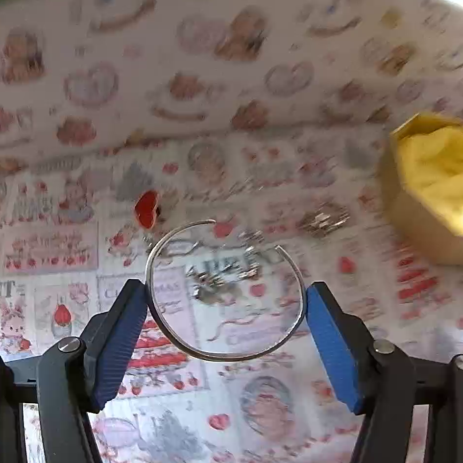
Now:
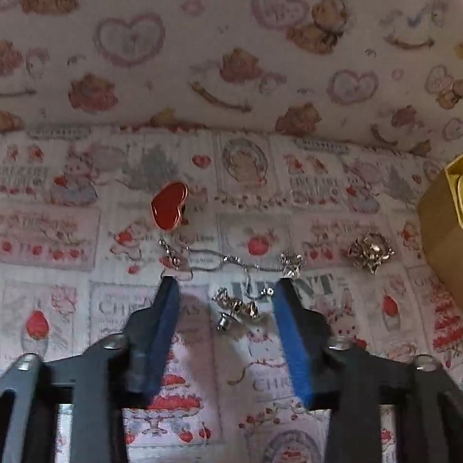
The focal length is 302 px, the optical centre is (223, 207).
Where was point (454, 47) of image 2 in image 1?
[380, 20]
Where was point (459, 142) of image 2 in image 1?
[419, 102]
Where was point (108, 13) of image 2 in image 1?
[69, 71]
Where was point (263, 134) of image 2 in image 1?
[222, 134]
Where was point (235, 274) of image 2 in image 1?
[206, 254]
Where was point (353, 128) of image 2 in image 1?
[304, 111]
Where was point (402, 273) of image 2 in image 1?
[359, 234]
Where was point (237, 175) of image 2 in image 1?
[201, 174]
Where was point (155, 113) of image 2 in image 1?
[129, 135]
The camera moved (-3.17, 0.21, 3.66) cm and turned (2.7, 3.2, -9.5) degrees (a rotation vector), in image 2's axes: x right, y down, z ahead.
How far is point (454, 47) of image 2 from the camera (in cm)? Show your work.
Match in image 1: (380, 20)
Lens distortion: too large to triangulate
Depth ≈ 13.1 cm
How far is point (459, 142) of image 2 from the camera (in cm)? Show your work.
Match in image 1: (419, 102)
Lens distortion: too large to triangulate
Depth ≈ 21.8 cm
